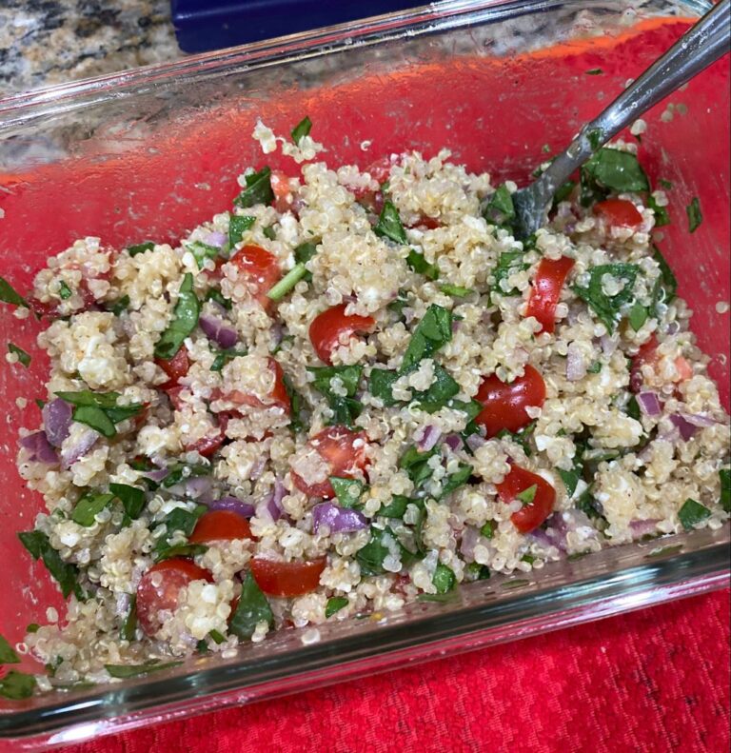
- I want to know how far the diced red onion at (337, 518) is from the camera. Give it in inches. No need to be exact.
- 12 inches
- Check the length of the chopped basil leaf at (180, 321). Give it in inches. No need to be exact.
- 1 inch
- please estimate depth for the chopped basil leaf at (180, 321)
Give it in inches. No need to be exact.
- 13 inches
